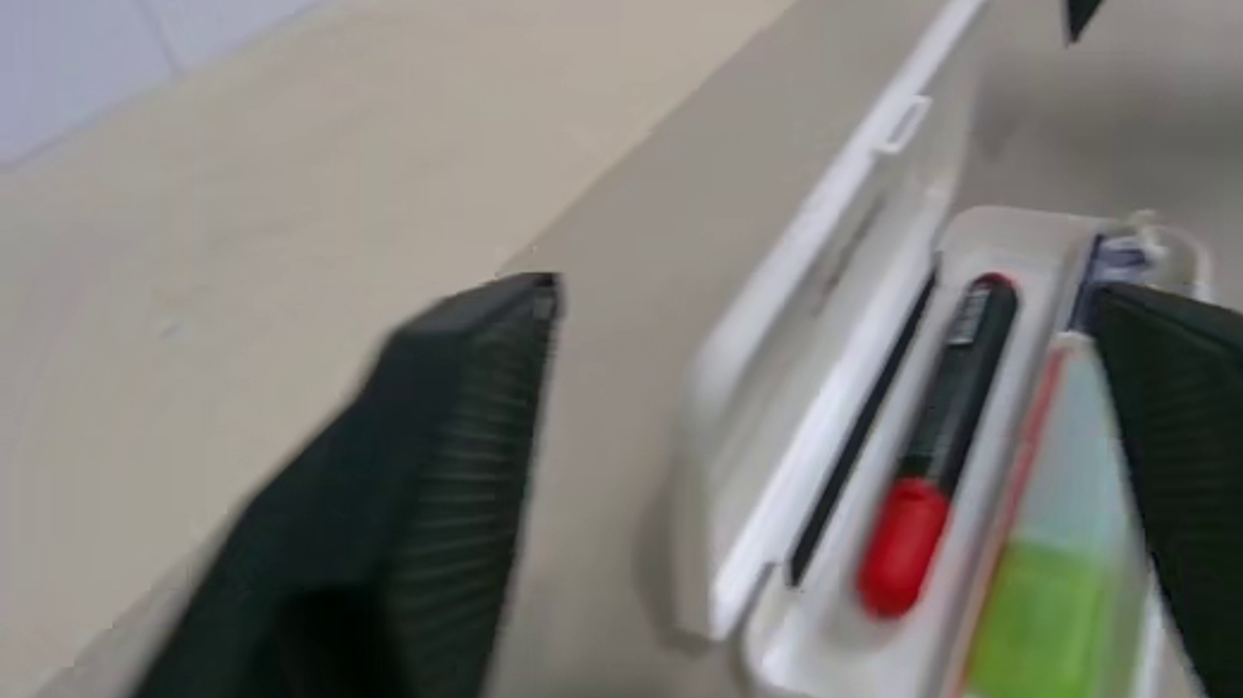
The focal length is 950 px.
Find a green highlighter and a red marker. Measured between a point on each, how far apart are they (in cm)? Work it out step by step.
Green highlighter: pixel (1036, 651), depth ≈ 20.5 cm
Red marker: pixel (902, 546), depth ≈ 22.7 cm
Offset in the image plane ≈ 3.1 cm
Depth offset = 22.7 - 20.5 = 2.2 cm
Distance = √(offset in the image plane² + depth offset²) = √(3.1² + 2.2²) = 3.8 cm
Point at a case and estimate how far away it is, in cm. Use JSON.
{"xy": [775, 507], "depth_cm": 23.1}
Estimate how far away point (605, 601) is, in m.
0.242
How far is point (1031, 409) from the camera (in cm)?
26.5
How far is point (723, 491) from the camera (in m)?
0.194
